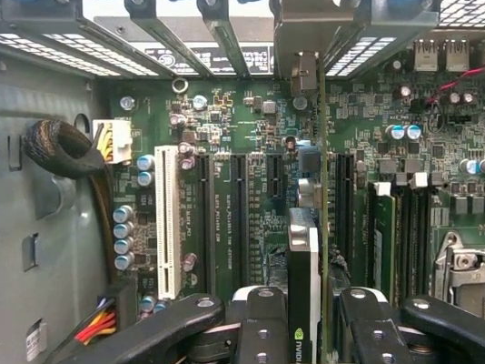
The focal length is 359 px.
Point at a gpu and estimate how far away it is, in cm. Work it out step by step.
Pixel: (306, 296)
Edges: (288, 285), (320, 285)
Size in pixels = 320 - 288 = 32 px
True size: about 1.1 cm
Depth = focal length * true size / size in pixels = 359 * 1.1 / 32 = 12.3 cm
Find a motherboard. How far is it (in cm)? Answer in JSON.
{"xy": [243, 196], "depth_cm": 20.9}
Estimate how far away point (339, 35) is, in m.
0.117
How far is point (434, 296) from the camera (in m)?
0.217
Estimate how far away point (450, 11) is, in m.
0.152
